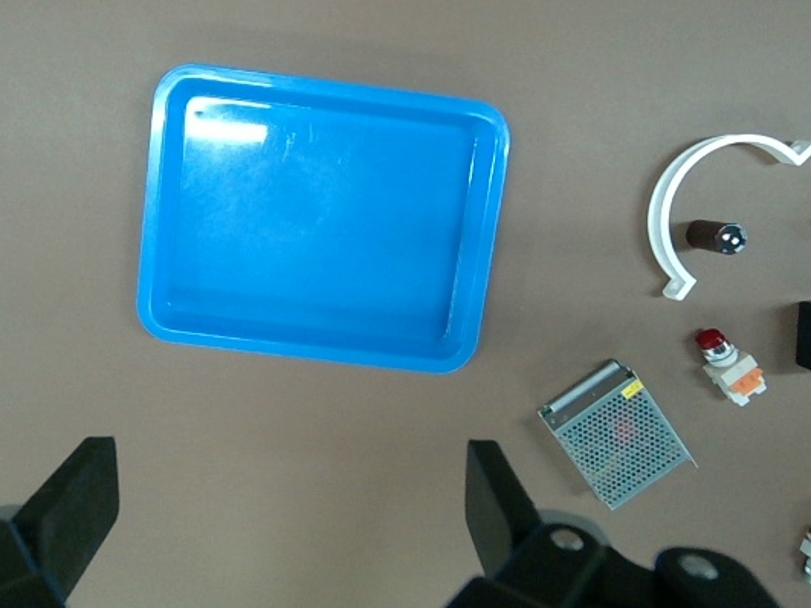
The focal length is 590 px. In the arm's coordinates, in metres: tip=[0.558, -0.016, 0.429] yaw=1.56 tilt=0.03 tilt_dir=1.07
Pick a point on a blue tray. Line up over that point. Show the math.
Blue tray: at (321, 214)
Going straight down, the gripper lands at: (307, 266)
Error right in the picture ≈ 0.014 m
Error up in the picture ≈ 0.051 m
Picture right, in the arm's axes = (cos(yaw), sin(yaw)) = (cos(1.56), sin(1.56)) = (0.011, 1.000)
Picture up, in the arm's axes = (-sin(yaw), cos(yaw)) = (-1.000, 0.011)
Move = error right × picture right + error up × picture up = 0.014 × (0.011, 1.000) + 0.051 × (-1.000, 0.011) = (-0.051, 0.015) m
New position = tip + move = (0.558, -0.016) + (-0.051, 0.015) = (0.507, -0.001) m
Distance to move = √((-0.051)² + 0.015²) = 0.053 m
Lined up before the move (within 0.02 m)? 0.053 ≥ 0.02, so no
